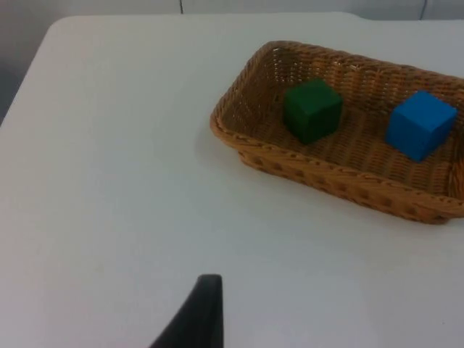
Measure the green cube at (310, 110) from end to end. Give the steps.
Physical size ~ 7.3 cm
Edges: (284, 123), (340, 97)
Apparent size = sqrt((340 - 284)**2 + (123 - 97)**2) = 62 px
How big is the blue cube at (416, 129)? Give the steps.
Physical size ~ 6.9 cm
Edges: (403, 153), (435, 97)
Apparent size = sqrt((435 - 403)**2 + (153 - 97)**2) = 64 px
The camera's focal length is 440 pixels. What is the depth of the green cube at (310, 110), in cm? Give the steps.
Distance = focal length * physical size / apparent size = 440 * 7.3 / 62 = 51.8 cm
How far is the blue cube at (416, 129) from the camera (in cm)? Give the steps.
Distance = focal length * physical size / apparent size = 440 * 6.9 / 64 = 47.4 cm
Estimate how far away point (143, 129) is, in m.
0.567
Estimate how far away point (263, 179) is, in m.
0.511
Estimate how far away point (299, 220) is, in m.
0.474
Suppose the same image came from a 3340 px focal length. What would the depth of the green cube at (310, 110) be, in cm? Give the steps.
Distance = focal length * physical size / apparent size = 3340 * 7.3 / 62 = 393.3 cm
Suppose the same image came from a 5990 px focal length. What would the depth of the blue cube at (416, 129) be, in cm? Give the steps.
Distance = focal length * physical size / apparent size = 5990 * 6.9 / 64 = 645.8 cm
